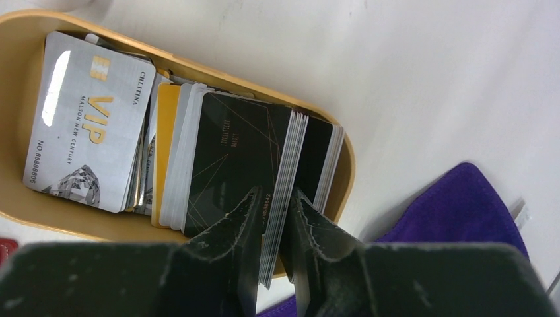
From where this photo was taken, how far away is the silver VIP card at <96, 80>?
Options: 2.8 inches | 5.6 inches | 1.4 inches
5.6 inches
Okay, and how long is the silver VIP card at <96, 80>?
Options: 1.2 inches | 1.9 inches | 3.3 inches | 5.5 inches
3.3 inches
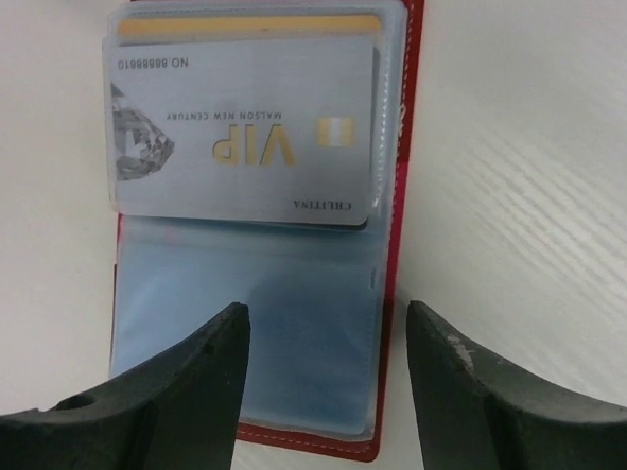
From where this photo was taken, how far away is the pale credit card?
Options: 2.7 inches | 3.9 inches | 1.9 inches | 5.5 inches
5.5 inches
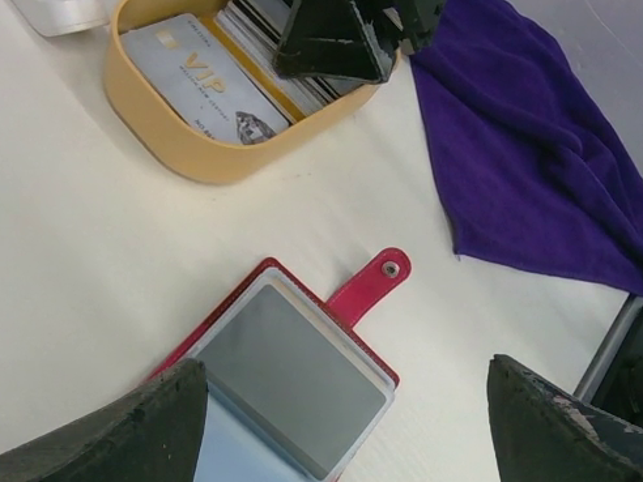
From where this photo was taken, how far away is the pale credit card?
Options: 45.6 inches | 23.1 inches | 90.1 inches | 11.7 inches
11.7 inches
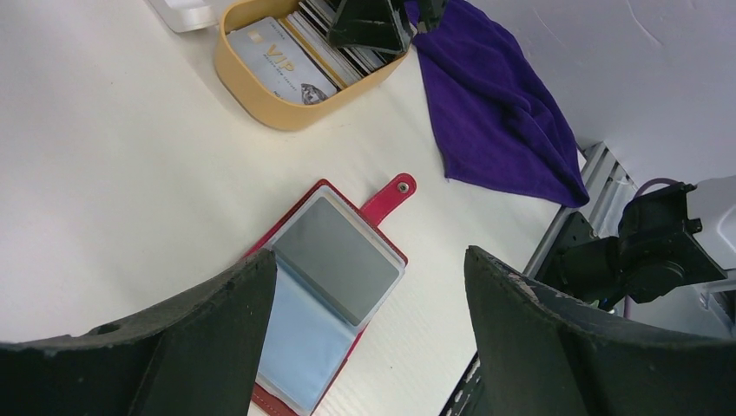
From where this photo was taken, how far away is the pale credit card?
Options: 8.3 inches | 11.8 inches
11.8 inches
